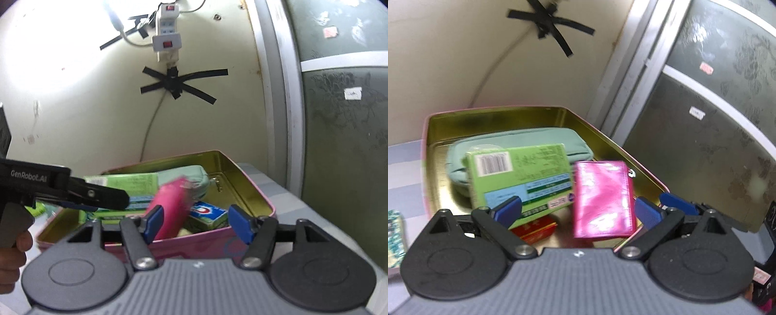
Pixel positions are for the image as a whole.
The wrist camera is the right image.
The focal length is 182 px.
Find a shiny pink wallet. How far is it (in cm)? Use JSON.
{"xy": [602, 198], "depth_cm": 20.1}
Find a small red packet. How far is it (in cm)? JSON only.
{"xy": [536, 227], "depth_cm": 19.0}
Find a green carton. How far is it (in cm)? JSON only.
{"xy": [519, 177], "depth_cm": 18.4}
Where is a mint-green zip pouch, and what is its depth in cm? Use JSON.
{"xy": [524, 138], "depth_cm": 26.7}
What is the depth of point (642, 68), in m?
0.461
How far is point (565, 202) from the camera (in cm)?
20.5
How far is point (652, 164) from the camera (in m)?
0.478
